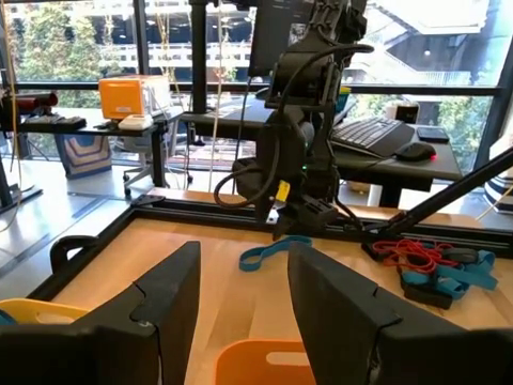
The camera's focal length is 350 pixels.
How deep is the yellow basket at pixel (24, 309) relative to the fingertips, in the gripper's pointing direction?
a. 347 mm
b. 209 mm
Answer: b. 209 mm
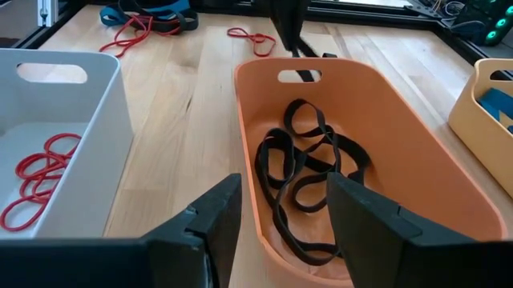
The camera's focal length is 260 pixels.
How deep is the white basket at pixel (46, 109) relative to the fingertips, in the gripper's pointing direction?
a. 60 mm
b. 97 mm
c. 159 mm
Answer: c. 159 mm
